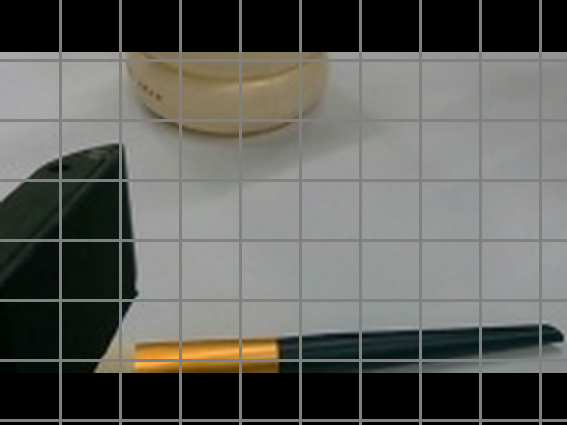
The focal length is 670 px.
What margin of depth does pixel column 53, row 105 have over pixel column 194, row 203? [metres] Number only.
0.047
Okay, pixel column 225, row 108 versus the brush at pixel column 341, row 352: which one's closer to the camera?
brush at pixel column 341, row 352
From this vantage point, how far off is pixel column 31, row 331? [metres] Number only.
0.074
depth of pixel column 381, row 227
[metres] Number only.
0.285
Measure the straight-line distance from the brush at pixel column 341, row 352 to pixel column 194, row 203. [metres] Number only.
0.098
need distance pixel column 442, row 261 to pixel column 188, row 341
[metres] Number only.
0.106
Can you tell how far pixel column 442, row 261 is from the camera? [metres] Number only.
0.272
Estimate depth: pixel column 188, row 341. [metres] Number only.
0.238
